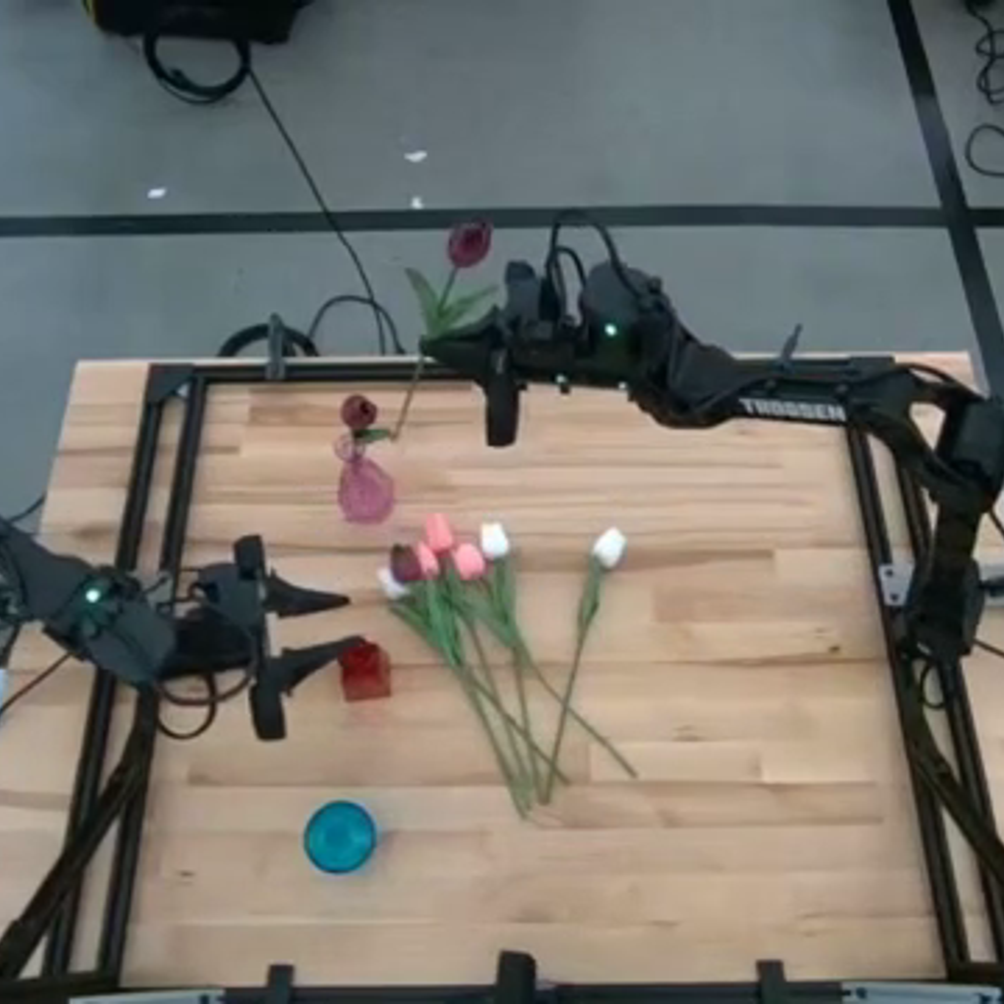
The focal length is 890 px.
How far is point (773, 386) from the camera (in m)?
0.761
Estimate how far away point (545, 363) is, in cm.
82.2
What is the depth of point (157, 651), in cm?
70.3
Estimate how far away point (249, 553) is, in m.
0.827
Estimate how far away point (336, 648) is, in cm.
81.6
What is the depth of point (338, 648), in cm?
81.7
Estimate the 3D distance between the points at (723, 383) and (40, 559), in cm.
61.8
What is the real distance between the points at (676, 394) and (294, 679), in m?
0.434
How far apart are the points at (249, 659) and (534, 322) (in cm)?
39.1
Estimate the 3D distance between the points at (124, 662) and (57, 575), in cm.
13.4
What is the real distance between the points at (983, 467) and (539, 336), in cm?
37.1
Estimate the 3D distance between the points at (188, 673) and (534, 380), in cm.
40.9
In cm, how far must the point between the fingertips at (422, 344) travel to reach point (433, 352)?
1.6
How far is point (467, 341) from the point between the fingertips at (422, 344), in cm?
4.3
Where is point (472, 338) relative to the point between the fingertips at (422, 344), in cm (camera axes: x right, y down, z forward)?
4.8, -0.4, -0.5
